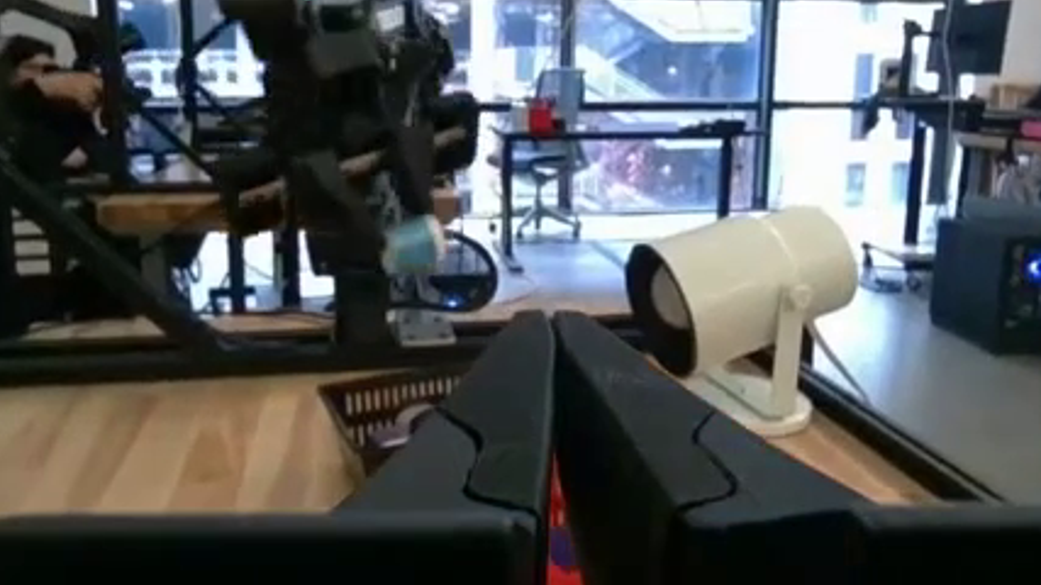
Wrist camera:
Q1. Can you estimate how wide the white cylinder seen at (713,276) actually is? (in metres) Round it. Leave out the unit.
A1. 0.10

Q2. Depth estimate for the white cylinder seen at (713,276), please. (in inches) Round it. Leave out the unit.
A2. 23

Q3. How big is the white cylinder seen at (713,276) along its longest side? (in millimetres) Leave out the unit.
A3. 171

